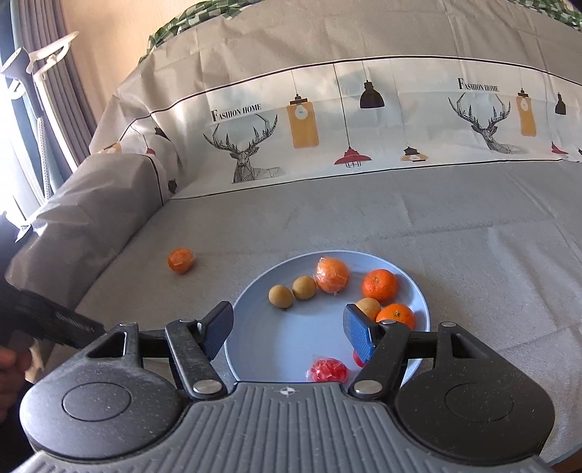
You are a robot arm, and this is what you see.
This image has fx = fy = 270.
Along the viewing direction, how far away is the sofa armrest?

Somewhere near 34.2 centimetres.

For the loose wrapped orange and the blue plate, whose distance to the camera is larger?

The loose wrapped orange is the more distant one.

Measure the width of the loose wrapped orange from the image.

Probably around 4.2 centimetres.

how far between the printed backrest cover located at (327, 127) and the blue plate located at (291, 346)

Roughly 49.3 centimetres in a straight line.

